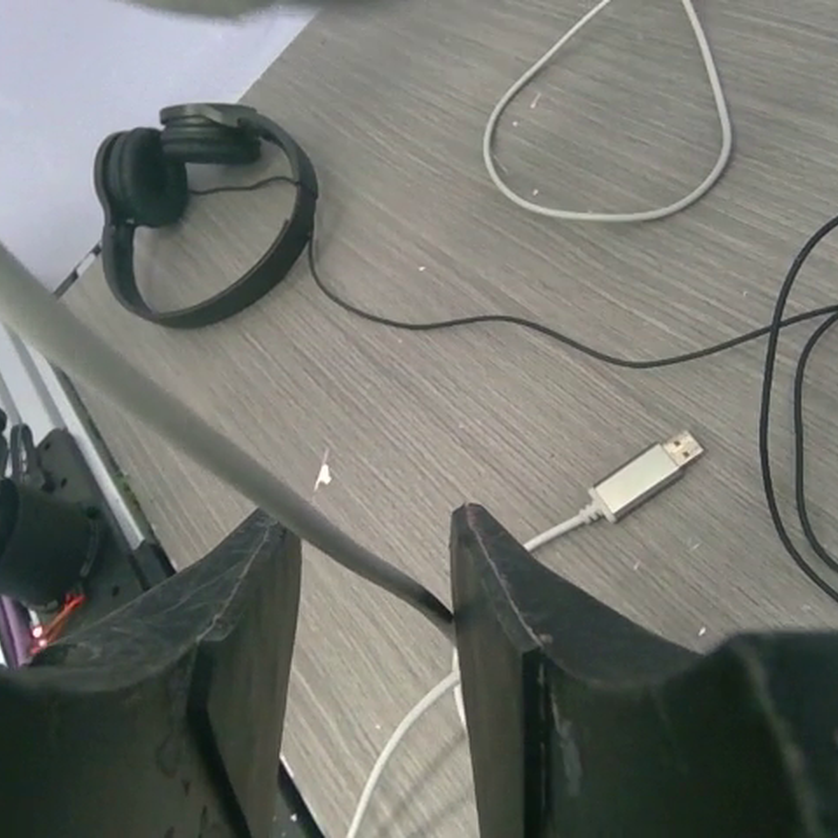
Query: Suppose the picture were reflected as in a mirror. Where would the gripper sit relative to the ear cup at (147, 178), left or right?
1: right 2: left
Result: 2
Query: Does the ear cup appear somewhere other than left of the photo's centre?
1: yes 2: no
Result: 2
